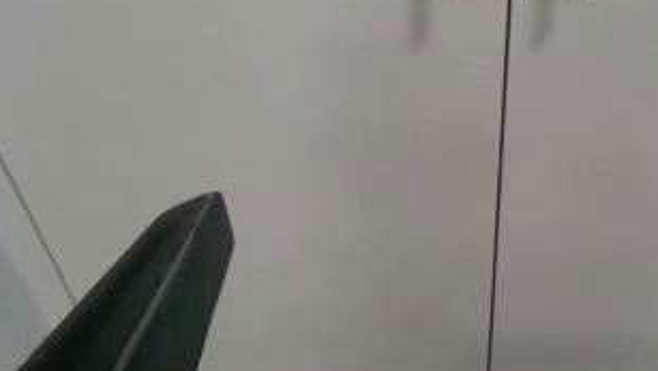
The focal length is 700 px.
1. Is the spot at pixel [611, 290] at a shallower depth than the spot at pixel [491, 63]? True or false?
False
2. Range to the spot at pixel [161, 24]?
47.3 cm
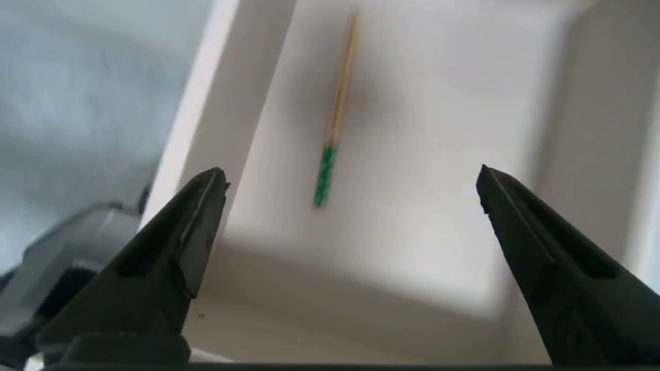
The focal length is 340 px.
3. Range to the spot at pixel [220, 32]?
21.9 cm
